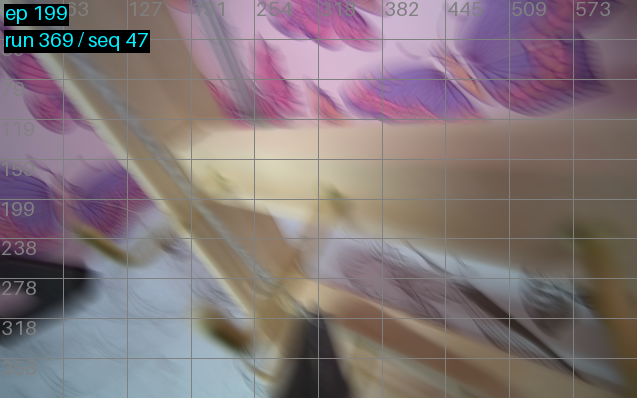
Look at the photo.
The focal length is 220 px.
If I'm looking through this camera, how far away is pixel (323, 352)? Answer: 7.0 cm.
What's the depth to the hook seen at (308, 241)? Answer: 4.3 cm.
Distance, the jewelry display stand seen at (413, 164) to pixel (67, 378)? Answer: 37.5 cm.
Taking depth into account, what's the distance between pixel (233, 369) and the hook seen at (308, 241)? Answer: 21.0 cm.
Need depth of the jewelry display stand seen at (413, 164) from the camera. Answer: 3.8 cm.
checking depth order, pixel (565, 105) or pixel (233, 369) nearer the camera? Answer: Pixel (233, 369).
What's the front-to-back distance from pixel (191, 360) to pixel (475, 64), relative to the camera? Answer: 7.5 cm.
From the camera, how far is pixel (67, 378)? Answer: 22.9 cm.
